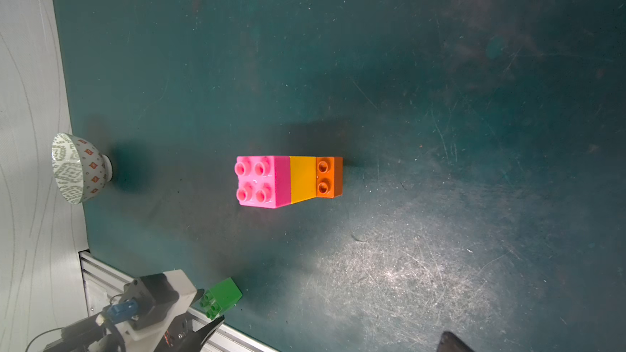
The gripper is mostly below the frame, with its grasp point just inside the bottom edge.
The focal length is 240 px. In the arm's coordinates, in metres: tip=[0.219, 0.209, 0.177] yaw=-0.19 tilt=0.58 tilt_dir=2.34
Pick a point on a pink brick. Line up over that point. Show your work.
Pink brick: at (262, 174)
Where the gripper would land: (393, 243)
Offset right in the image ≈ -0.061 m
Offset up in the image ≈ 0.064 m
Image right, in the arm's axes = (cos(yaw), sin(yaw)) = (cos(-0.19), sin(-0.19)) = (0.982, -0.189)
Image up, in the arm's axes = (-sin(yaw), cos(yaw)) = (0.189, 0.982)
Move = offset right × image right + offset up × image up = -0.061 × (0.982, -0.189) + 0.064 × (0.189, 0.982) = (-0.048, 0.074) m
New position = tip + move = (0.219, 0.209) + (-0.048, 0.074) = (0.171, 0.283) m
Distance to move = √((-0.048)² + 0.074²) = 0.088 m
Lined up before the move (within 0.02 m)? 0.088 ≥ 0.02, so no
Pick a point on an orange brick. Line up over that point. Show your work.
Orange brick: at (329, 165)
Where the gripper would land: (393, 243)
Offset right in the image ≈ -0.044 m
Offset up in the image ≈ 0.071 m
Image right, in the arm's axes = (cos(yaw), sin(yaw)) = (cos(-0.19), sin(-0.19)) = (0.982, -0.189)
Image up, in the arm's axes = (-sin(yaw), cos(yaw)) = (0.189, 0.982)
Move = offset right × image right + offset up × image up = -0.044 × (0.982, -0.189) + 0.071 × (0.189, 0.982) = (-0.030, 0.078) m
New position = tip + move = (0.219, 0.209) + (-0.030, 0.078) = (0.189, 0.287) m
Distance to move = √((-0.030)² + 0.078²) = 0.084 m
Lined up before the move (within 0.02 m)? 0.084 ≥ 0.02, so no
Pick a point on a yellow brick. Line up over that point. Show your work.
Yellow brick: at (303, 165)
Where the gripper would land: (393, 243)
Offset right in the image ≈ -0.055 m
Offset up in the image ≈ 0.071 m
Image right, in the arm's axes = (cos(yaw), sin(yaw)) = (cos(-0.19), sin(-0.19)) = (0.982, -0.189)
Image up, in the arm's axes = (-sin(yaw), cos(yaw)) = (0.189, 0.982)
Move = offset right × image right + offset up × image up = -0.055 × (0.982, -0.189) + 0.071 × (0.189, 0.982) = (-0.041, 0.080) m
New position = tip + move = (0.219, 0.209) + (-0.041, 0.080) = (0.178, 0.289) m
Distance to move = √((-0.041)² + 0.080²) = 0.090 m
Lined up before the move (within 0.02 m)? 0.090 ≥ 0.02, so no
